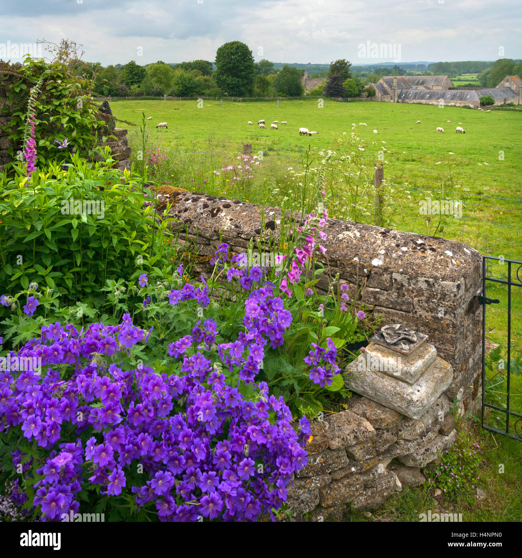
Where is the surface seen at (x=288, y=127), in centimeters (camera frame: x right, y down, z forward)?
(199, -1110, 3102)

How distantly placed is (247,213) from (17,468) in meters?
3.30

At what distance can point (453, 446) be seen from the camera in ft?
12.2

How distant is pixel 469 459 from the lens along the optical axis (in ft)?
12.1

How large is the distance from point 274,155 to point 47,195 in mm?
10117

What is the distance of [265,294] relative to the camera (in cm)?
262

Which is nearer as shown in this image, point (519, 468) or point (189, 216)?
point (519, 468)

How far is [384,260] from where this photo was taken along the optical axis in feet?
12.3

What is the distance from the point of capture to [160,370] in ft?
7.18

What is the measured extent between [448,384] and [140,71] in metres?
46.8

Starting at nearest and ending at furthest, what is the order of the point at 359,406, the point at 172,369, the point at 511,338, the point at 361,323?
the point at 172,369 → the point at 359,406 → the point at 361,323 → the point at 511,338

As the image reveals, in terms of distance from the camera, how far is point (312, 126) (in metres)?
31.4

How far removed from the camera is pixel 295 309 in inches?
119

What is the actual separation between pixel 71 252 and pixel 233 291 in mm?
1336

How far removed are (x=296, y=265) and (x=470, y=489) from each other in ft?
7.62

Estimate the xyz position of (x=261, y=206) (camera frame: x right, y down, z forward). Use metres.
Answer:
(0.01, -0.79, 4.58)

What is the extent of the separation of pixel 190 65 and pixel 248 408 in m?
61.4

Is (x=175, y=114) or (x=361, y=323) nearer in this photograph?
(x=361, y=323)

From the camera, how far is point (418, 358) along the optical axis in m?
3.35

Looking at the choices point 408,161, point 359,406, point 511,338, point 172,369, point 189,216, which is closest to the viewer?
point 172,369

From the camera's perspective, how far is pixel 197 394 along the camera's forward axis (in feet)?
6.45

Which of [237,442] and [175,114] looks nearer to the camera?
[237,442]

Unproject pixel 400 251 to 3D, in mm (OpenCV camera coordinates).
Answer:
(1235, -248, 3750)
